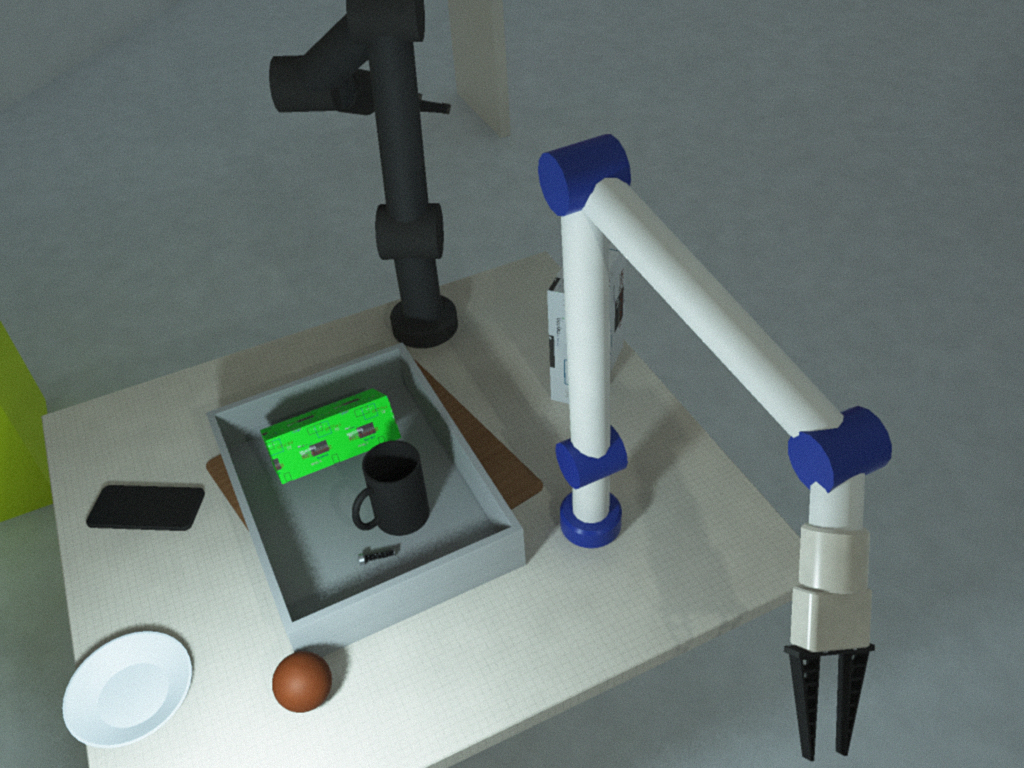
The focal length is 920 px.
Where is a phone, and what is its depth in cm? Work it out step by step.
Pixel: (146, 508)
Opposite edges: (93, 506), (198, 509)
Size in the image = sqrt((198 - 93)^2 + (509 - 506)^2) = 105 px
Actual size ≈ 15.1 cm
Depth = focal length * actual size / size in the image = 920 * 15.1 / 105 = 132.3 cm
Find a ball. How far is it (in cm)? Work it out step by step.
Pixel: (301, 682)
Opposite edges: (302, 651), (302, 712)
Size in the image = 712 - 651 = 61 px
Actual size ≈ 6.5 cm
Depth = focal length * actual size / size in the image = 920 * 6.5 / 61 = 98.0 cm
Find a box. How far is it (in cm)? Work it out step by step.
Pixel: (330, 434)
Opposite edges: (270, 457), (392, 411)
Size in the image = sqrt((392 - 270)^2 + (457 - 411)^2) = 130 px
Actual size ≈ 17.3 cm
Depth = focal length * actual size / size in the image = 920 * 17.3 / 130 = 122.4 cm
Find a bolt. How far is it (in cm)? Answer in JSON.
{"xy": [374, 556], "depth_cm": 117.8}
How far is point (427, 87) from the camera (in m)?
3.64
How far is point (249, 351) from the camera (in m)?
1.51
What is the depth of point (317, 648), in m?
1.08
